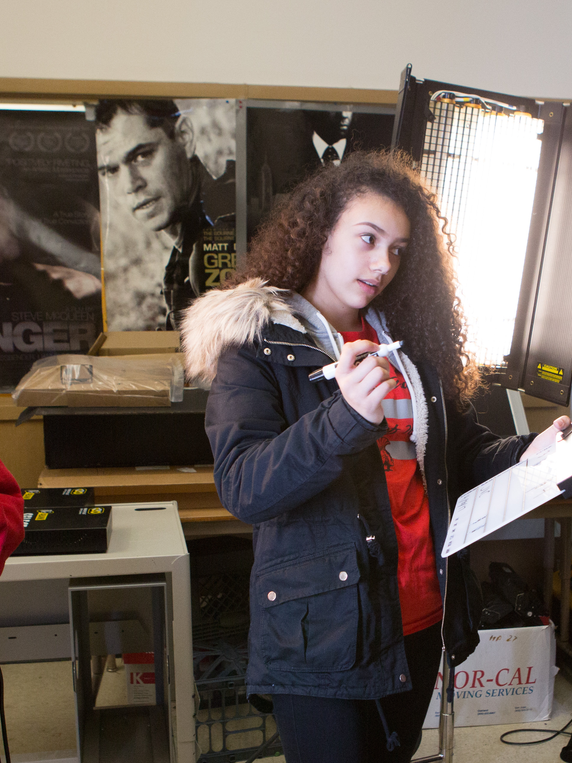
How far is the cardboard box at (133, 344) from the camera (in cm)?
282.0
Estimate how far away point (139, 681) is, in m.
2.324
